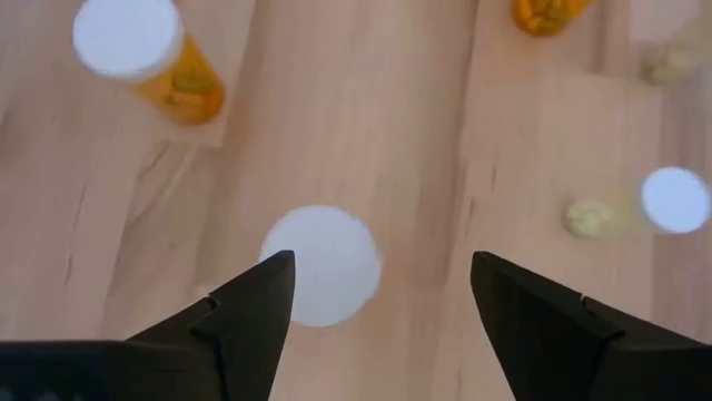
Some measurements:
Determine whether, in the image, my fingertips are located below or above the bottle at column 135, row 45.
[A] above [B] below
B
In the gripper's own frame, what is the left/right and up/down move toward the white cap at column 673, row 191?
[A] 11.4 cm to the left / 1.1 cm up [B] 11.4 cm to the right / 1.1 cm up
B
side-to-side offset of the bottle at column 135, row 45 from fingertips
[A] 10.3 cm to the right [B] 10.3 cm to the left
B
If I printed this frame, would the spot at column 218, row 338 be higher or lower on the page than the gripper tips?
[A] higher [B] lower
B
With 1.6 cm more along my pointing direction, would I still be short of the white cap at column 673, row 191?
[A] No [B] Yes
B
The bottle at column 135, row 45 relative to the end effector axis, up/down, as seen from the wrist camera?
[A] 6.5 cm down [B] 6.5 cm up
B
